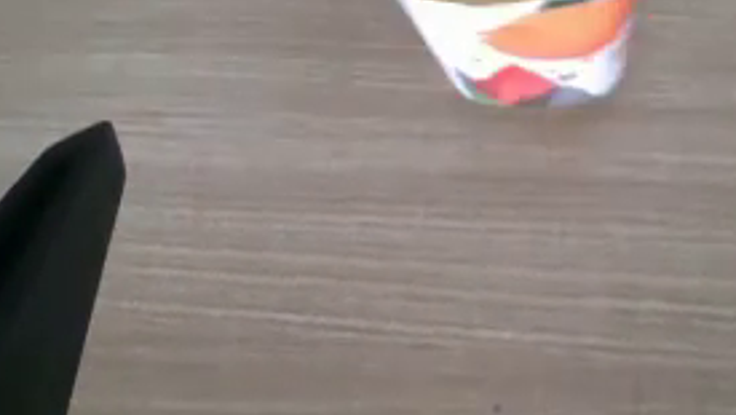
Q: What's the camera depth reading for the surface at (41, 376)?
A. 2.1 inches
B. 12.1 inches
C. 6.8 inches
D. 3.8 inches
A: D
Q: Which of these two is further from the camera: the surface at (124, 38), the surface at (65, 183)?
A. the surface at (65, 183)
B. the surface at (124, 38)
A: B
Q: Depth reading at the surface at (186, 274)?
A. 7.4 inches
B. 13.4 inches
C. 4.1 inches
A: B
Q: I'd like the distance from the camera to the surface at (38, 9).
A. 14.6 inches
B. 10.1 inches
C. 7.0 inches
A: A
